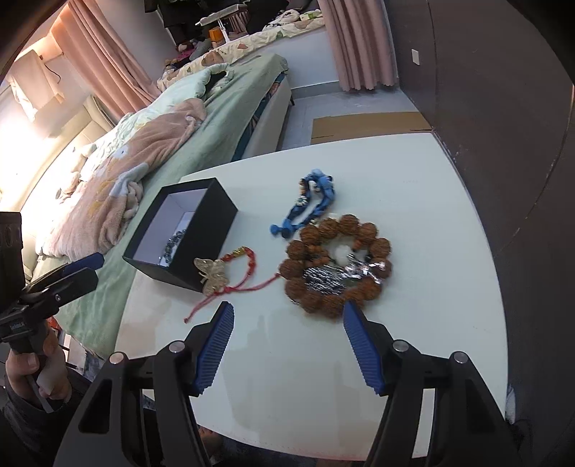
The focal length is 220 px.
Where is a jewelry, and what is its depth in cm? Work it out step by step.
Position in the image: (318, 182)
Endpoints: (286, 238), (326, 175)
Size in the image = √((326 − 286)² + (238 − 175)²) = 75 px
Physical size ≈ 7.8 cm
Depth = focal length × physical size ÷ size in the image = 220 × 7.8 ÷ 75 = 22.9 cm
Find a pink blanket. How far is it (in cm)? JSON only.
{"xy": [112, 206], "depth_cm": 36.2}
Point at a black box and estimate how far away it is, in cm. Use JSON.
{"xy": [170, 211], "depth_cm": 28.5}
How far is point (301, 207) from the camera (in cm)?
24.4
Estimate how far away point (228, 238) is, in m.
0.26
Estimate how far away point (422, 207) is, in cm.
19.4
